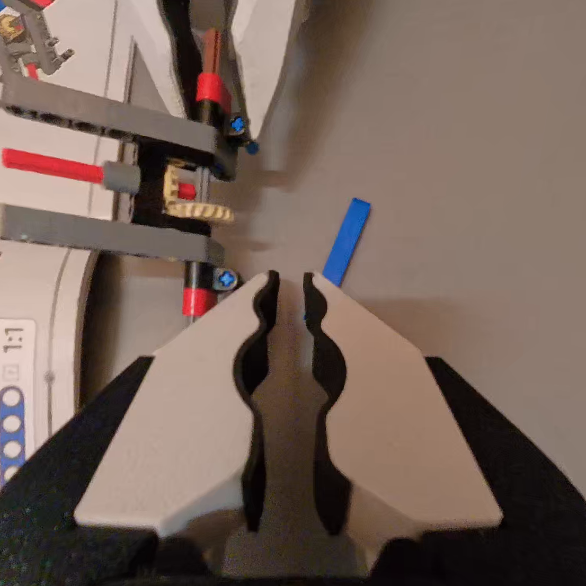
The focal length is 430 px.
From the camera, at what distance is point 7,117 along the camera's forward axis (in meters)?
0.18

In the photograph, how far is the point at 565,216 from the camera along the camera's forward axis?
190 millimetres

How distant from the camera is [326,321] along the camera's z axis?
0.359 ft

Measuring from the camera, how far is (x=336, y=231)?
0.587 ft

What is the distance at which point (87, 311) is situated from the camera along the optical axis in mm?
160

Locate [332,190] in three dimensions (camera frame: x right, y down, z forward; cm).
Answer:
(1.7, -4.2, 18.4)

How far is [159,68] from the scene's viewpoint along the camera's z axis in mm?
131

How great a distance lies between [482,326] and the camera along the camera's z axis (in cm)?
17.2

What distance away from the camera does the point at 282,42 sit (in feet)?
0.41

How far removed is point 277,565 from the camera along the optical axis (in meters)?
0.14
